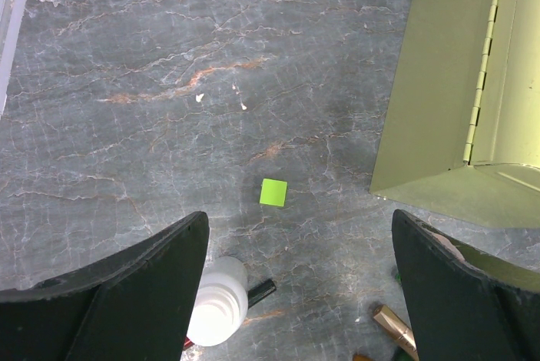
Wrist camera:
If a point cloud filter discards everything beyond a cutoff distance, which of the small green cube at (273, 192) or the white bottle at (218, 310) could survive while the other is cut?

the white bottle

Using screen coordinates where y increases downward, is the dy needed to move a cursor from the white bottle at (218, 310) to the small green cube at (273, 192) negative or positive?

negative

